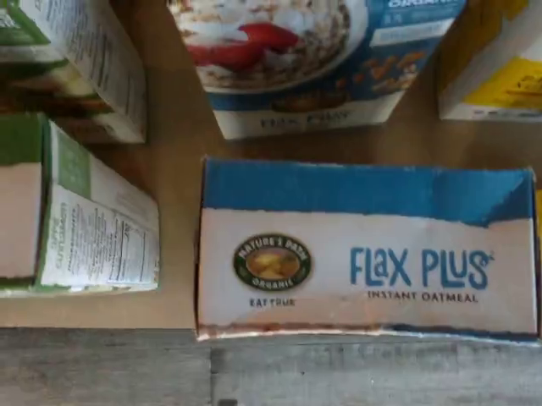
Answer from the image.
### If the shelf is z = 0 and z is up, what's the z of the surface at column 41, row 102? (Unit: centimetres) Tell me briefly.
Measured up from the shelf, the surface at column 41, row 102 is at 10.1 cm.

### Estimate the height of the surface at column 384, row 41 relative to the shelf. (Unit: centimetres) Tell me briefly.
The surface at column 384, row 41 is 15.3 cm above the shelf.

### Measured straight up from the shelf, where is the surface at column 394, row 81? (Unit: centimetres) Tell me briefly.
The surface at column 394, row 81 is 10.0 cm above the shelf.

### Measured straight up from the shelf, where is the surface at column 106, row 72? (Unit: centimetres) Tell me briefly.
Relative to the shelf, the height of the surface at column 106, row 72 is 9.4 cm.

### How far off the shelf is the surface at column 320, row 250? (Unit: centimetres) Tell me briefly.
The surface at column 320, row 250 is 19.7 cm above the shelf.

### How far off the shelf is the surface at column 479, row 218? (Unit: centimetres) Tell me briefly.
The surface at column 479, row 218 is 19.7 cm above the shelf.

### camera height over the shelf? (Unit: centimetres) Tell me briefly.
The lens's height over the shelf is 38.6 cm.

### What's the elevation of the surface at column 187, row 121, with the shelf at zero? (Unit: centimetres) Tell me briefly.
Relative to the shelf, the height of the surface at column 187, row 121 is 0.0 cm.

